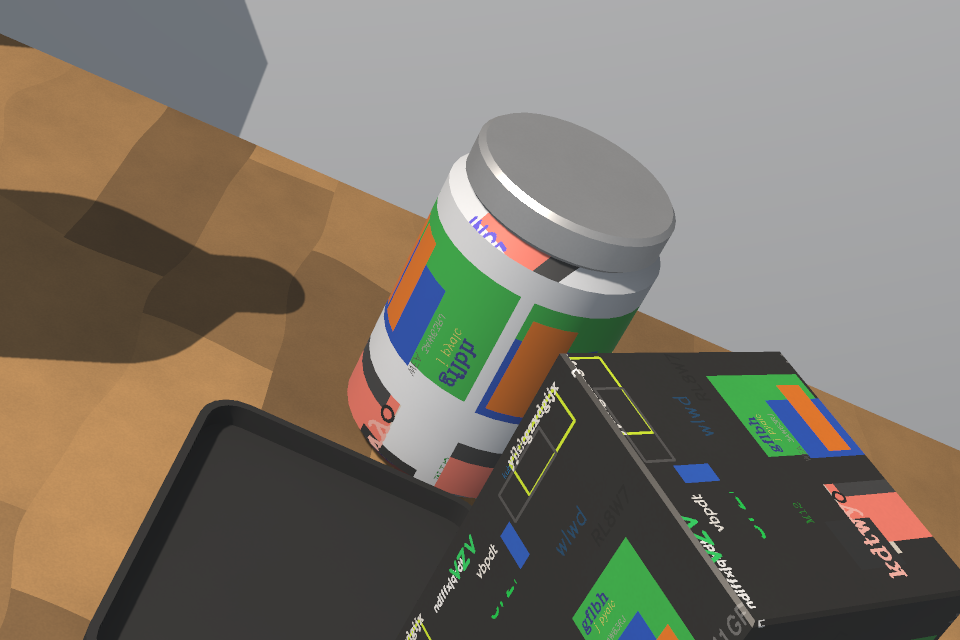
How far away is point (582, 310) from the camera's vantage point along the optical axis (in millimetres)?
534

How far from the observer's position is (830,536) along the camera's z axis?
31.9 cm

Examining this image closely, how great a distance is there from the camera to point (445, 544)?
560mm

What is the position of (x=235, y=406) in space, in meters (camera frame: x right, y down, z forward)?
(-0.086, 0.030, 0.558)

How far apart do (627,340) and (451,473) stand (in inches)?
6.93

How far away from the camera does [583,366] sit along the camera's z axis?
1.082 feet

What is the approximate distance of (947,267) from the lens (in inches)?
31.57

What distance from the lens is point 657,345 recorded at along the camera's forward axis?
732mm

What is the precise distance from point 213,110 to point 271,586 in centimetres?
35.2

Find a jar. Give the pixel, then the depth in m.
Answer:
(506, 293), 0.531 m

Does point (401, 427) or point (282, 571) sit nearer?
point (282, 571)

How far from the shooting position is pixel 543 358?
0.545 metres

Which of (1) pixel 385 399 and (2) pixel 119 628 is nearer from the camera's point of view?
(2) pixel 119 628

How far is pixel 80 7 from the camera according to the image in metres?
0.776

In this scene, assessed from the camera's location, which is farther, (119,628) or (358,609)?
(358,609)

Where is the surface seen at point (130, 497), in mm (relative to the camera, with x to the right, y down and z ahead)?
(-114, 58, 520)

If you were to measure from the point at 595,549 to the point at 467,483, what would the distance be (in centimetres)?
25.7

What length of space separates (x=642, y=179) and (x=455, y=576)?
0.239 metres
